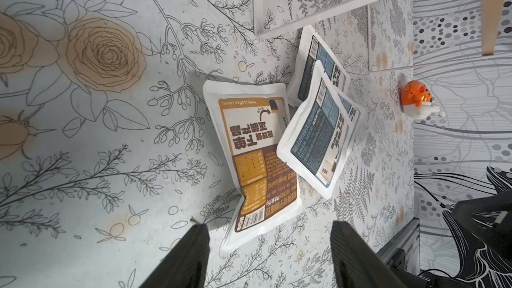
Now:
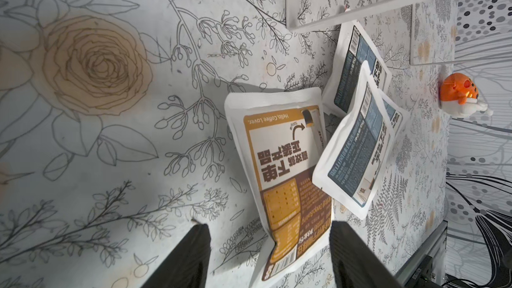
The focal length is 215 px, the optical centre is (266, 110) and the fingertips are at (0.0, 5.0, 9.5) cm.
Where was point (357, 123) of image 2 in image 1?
[314, 109]
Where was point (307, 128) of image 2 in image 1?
[273, 113]
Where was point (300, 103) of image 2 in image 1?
[267, 94]
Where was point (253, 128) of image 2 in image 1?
[226, 108]
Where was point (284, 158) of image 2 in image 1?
[252, 133]
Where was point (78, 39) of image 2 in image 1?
[91, 34]
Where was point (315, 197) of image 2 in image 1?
[280, 169]
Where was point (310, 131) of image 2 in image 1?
[275, 115]
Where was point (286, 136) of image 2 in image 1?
[254, 117]
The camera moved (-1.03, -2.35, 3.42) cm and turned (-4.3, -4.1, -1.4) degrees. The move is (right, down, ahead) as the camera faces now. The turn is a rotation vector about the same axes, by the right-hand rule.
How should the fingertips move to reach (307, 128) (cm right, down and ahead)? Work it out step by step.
Match in image 1: (273, 113)
Lens distortion: small
Without the rotation = (273, 113) rotated by (4.3, 4.1, 1.4) degrees = (289, 97)
Disparity in y = 97 − 128 = -31 px
Pixels from centre = 97 − 110 = -13 px
Depth = (focal length × move down − pixels from centre × move ahead) / disparity = (215 × (-2.35) − (-13) × 3.42) / (-31) = (-505.25 − (-44.46)) / (-31) = -460.79 / (-31) = 14.9 cm
Right of the camera = (x − centre x) × depth / focal length = (307 − 266) × 14.9 / 215 = 2.8 cm
Down from the camera = (y − centre y) × depth / focal length = (128 − 110) × 14.9 / 215 = 1.2 cm
From the fingertips = (right, down, depth) − fingertips = (2.8, 1.2, 14.9) − (0.0, 5.0, 9.5) = (2.8, -3.8, 5.4) cm
Between the fingers? no
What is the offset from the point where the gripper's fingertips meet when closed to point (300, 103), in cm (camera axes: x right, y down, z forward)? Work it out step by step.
Match in image 1: (267, 94)
Lens distortion: small
Without the rotation = (267, 94) rotated by (4.3, 4.1, 1.4) degrees = (283, 78)
Disparity in y = 78 − 103 = -25 px
Pixels from centre = 78 − 110 = -32 px
Depth = (focal length × move down − pixels from centre × move ahead) / disparity = (215 × (-2.35) − (-32) × 3.42) / (-25) = (-505.25 − (-109.44)) / (-25) = -395.81 / (-25) = 15.8 cm
Right of the camera = (x − centre x) × depth / focal length = (300 − 266) × 15.8 / 215 = 2.5 cm
Down from the camera = (y − centre y) × depth / focal length = (103 − 110) × 15.8 / 215 = -0.5 cm
From the fingertips = (right, down, depth) − fingertips = (2.5, -0.5, 15.8) − (0.0, 5.0, 9.5) = (2.5, -5.5, 6.3) cm
Between the fingers? no
